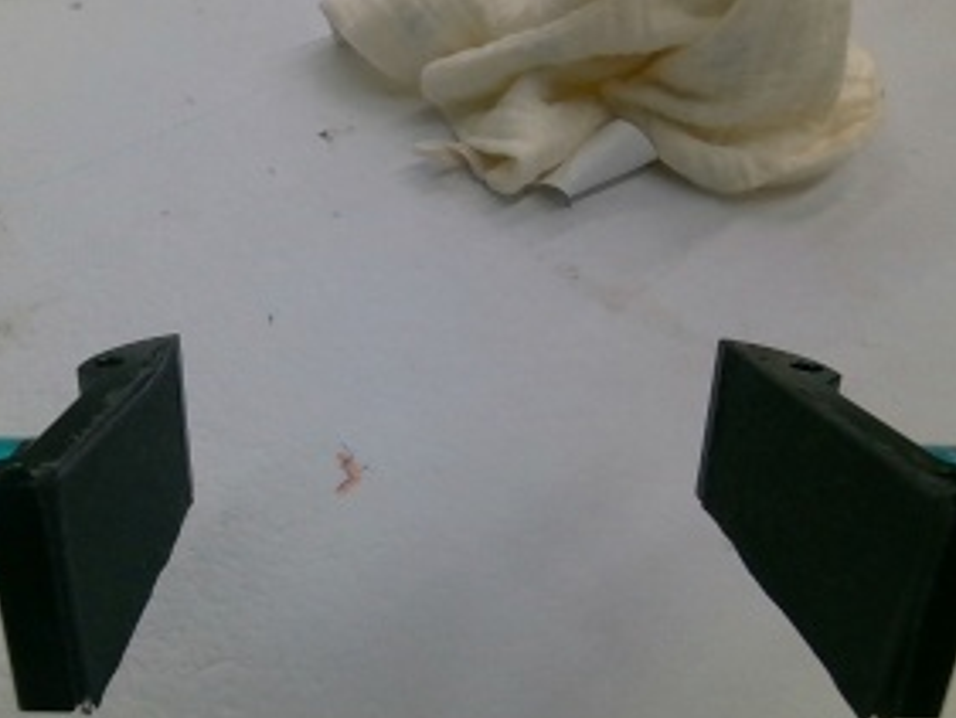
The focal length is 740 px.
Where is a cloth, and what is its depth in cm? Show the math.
Location: (648, 69)
Endpoints: (372, 66), (872, 66)
Span in pixels = 872 − 372 = 500 px
Actual span ≈ 18.1 cm
Distance from the camera = focal length × actual span ÷ span in pixels = 740 × 18.1 ÷ 500 = 26.8 cm
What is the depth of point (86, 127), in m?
0.27
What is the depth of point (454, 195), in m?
0.24
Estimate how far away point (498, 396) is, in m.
0.19
